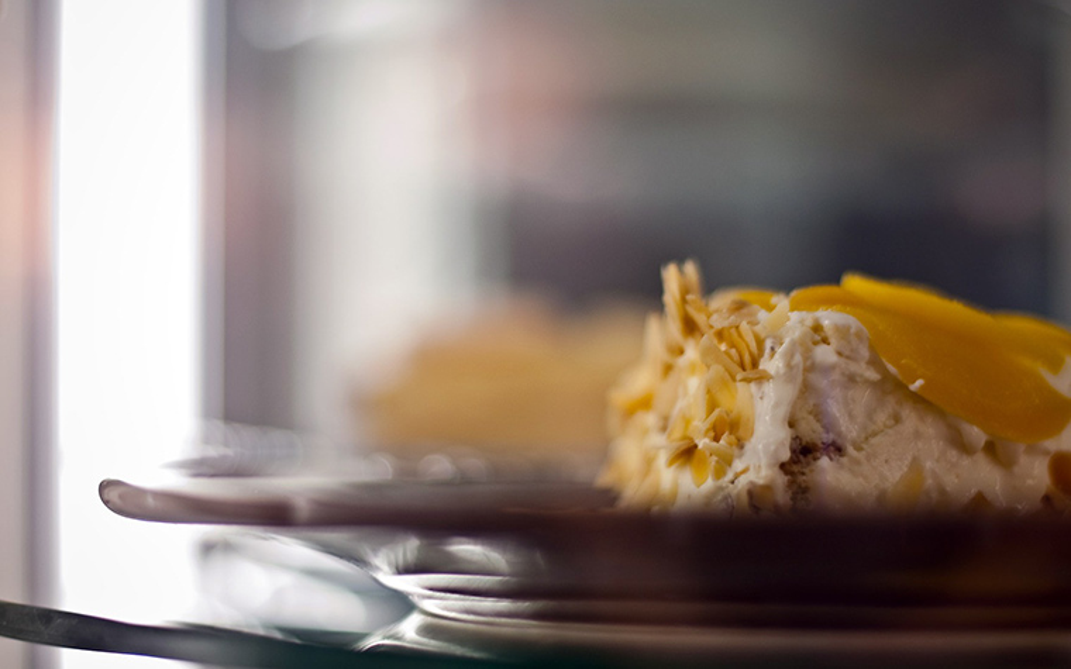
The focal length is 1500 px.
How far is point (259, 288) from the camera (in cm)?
67.3
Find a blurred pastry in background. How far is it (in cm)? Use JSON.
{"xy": [508, 382], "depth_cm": 54.3}
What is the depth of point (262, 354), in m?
0.66
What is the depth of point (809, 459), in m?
0.28
